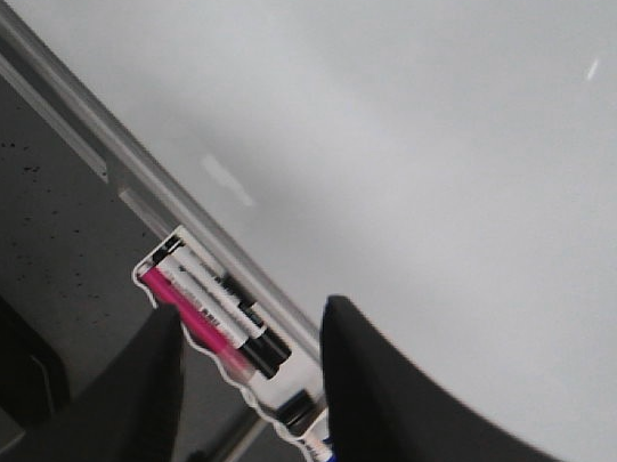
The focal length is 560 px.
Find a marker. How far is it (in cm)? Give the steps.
Position in the image: (202, 330)
Endpoints: (145, 270), (249, 378)
Span in pixels = sqrt((249 - 145)^2 + (378 - 270)^2) = 150 px
Physical span ≈ 12.8 cm
Distance = focal length * physical span / span in pixels = 560 * 12.8 / 150 = 47.8 cm
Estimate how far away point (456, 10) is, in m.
0.21
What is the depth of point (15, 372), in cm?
92.9
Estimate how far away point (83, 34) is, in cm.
31.3
